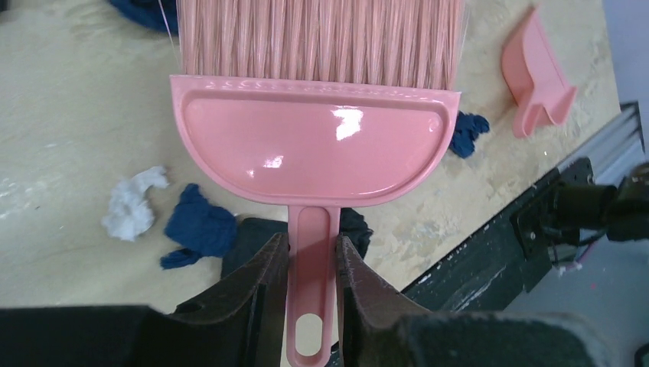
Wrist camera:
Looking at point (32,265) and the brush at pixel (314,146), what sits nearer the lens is the brush at pixel (314,146).
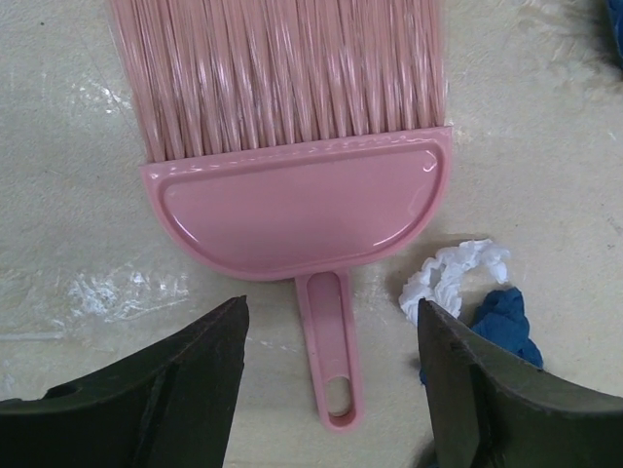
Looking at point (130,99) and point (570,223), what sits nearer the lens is point (130,99).
